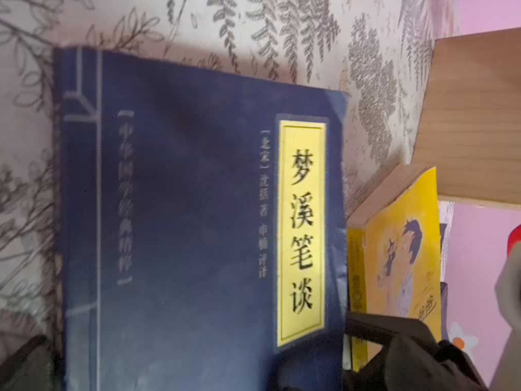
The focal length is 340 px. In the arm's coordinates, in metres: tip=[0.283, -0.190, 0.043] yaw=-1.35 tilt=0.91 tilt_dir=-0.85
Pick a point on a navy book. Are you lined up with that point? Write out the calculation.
Navy book: pixel (202, 235)
Going straight down, the gripper lands at: (157, 324)
Gap right in the picture ≈ 0.019 m
Gap up in the picture ≈ 0.023 m
Picture right, in the arm's axes = (cos(yaw), sin(yaw)) = (cos(-1.35), sin(-1.35)) = (0.219, -0.976)
Picture up, in the arm's axes = (-sin(yaw), cos(yaw)) = (0.976, 0.219)
Move = gap right · picture right + gap up · picture up = 0.019 · (0.219, -0.976) + 0.023 · (0.976, 0.219) = (0.027, -0.014) m
Goal = tip + move = (0.283, -0.190) + (0.027, -0.014) = (0.310, -0.204) m
Distance to move = √(0.027² + (-0.014)²) = 0.030 m
Lined up (within 0.02 m)? 0.030 ≥ 0.02, so no
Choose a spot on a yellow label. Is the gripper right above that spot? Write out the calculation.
Yellow label: pixel (301, 220)
Going straight down, the gripper lands at: (157, 324)
Gap right in the picture ≈ 0.074 m
Gap up in the picture ≈ 0.019 m
Picture right, in the arm's axes = (cos(yaw), sin(yaw)) = (cos(-1.35), sin(-1.35)) = (0.219, -0.976)
Picture up, in the arm's axes = (-sin(yaw), cos(yaw)) = (0.976, 0.219)
Move = gap right · picture right + gap up · picture up = 0.074 · (0.219, -0.976) + 0.019 · (0.976, 0.219) = (0.035, -0.068) m
Goal = tip + move = (0.283, -0.190) + (0.035, -0.068) = (0.318, -0.258) m
Distance to move = √(0.035² + (-0.068)²) = 0.076 m
Lined up (within 0.02 m)? 0.076 ≥ 0.02, so no
